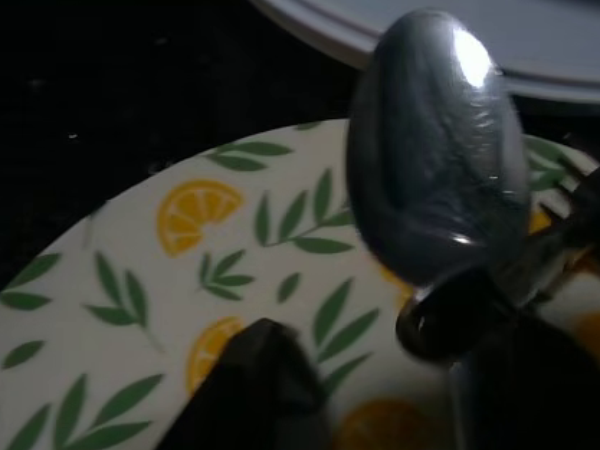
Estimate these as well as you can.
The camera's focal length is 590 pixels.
Can you tell how far the point at column 2, row 186 is from the camera? Answer in inches. -> 5.7
Compute the depth of the point at column 238, row 16 in camera coordinates. Answer in inches. -> 6.8
How big is the depth gap between the point at column 346, row 28 and the spoon @ column 433, row 151? Answer in inches. -> 1.6
From the camera's viewpoint, is the point at column 256, row 386 closer in than the point at column 203, row 255? (yes/no) -> yes
Check: the point at column 582, row 196 nearer than 1.8in to camera? (yes/no) -> no
How far off is the point at column 586, row 117 from whoever took this picture? Answer in inches. -> 5.8
How far do you reckon the point at column 586, row 117 is from the point at column 2, row 186? Answer in inches. -> 5.7
